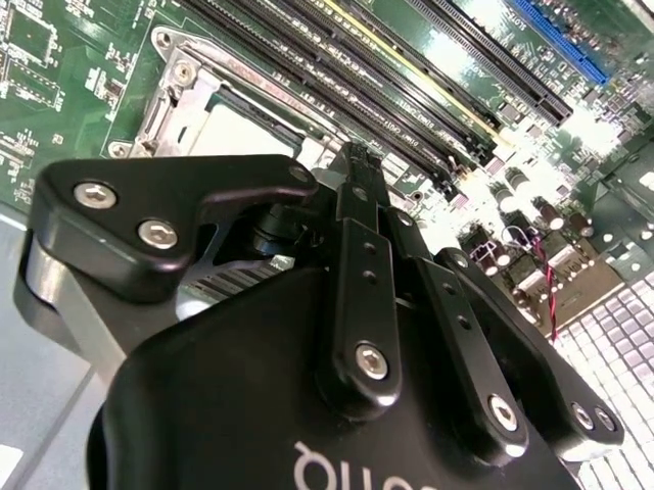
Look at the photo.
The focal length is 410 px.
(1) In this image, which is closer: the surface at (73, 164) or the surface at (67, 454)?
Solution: surface at (73, 164)
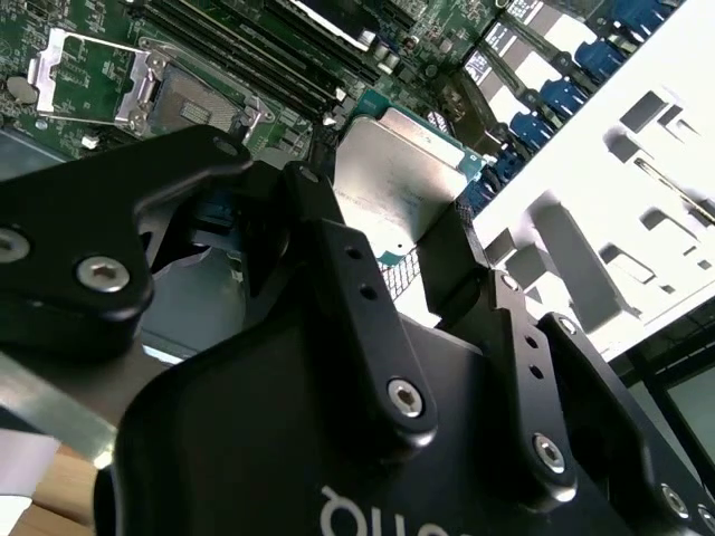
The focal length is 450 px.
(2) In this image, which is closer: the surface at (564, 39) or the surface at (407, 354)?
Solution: surface at (407, 354)
